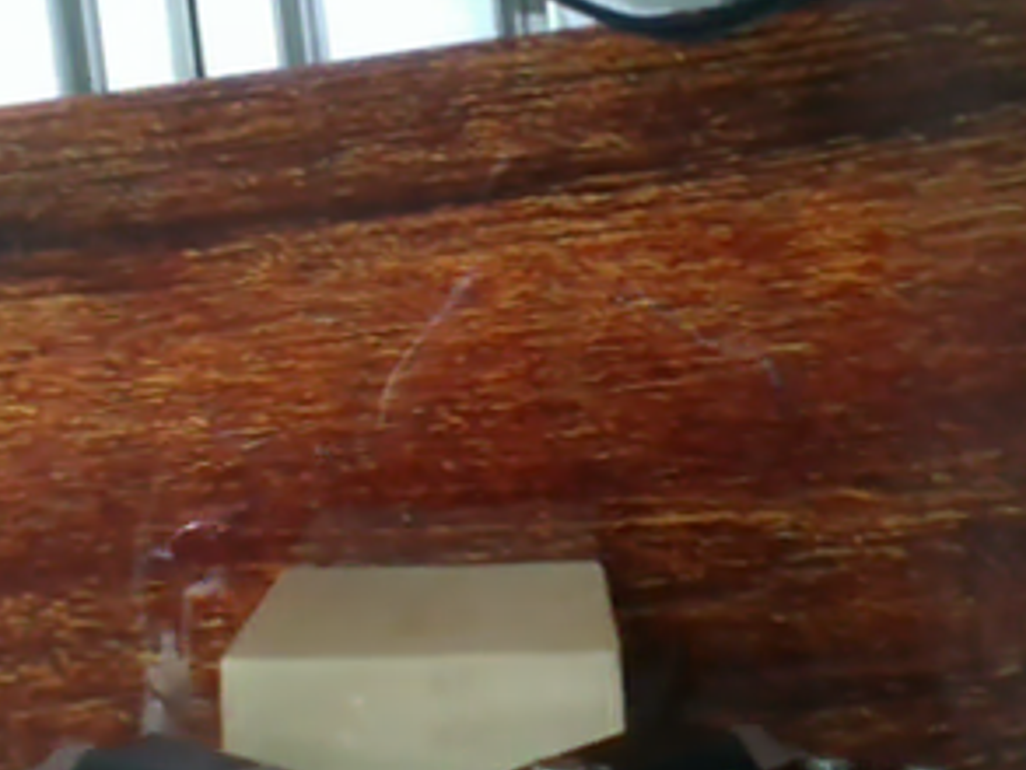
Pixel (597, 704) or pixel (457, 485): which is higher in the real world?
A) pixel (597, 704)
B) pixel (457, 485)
A
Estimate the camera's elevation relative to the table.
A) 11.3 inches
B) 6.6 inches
A
